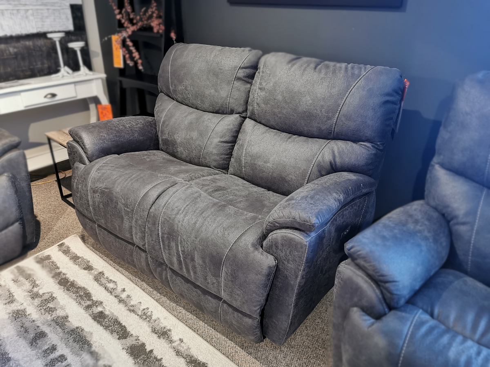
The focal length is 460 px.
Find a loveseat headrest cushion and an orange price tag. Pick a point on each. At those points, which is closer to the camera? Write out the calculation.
Loveseat headrest cushion: at (209, 76), depth: about 222.5 cm
Orange price tag: at (117, 53), depth: about 306.3 cm
Comparison: 222.5 < 306.3
Closer to the camera: loveseat headrest cushion
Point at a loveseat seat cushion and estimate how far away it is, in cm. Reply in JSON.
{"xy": [128, 188], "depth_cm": 192.0}
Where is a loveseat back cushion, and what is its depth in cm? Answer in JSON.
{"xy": [314, 120], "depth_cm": 189.4}
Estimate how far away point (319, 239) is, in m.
1.539
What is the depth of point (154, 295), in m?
1.969
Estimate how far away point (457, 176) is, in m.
1.619
